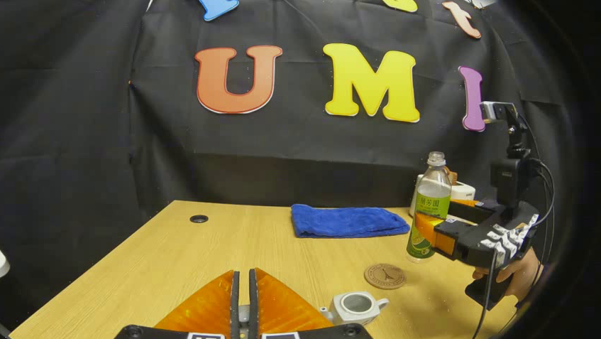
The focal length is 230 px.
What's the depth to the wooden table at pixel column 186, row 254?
Looking through the camera, the wooden table at pixel column 186, row 254 is about 387 millimetres away.
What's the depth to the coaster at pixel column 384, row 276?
Looking through the camera, the coaster at pixel column 384, row 276 is about 376 millimetres away.
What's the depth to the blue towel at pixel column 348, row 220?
Looking through the camera, the blue towel at pixel column 348, row 220 is about 618 millimetres away.
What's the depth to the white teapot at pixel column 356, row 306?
Looking through the camera, the white teapot at pixel column 356, row 306 is about 242 millimetres away.
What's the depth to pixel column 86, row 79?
Looking through the camera, pixel column 86, row 79 is about 435 millimetres away.
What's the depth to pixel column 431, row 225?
Looking through the camera, pixel column 431, row 225 is about 287 millimetres away.
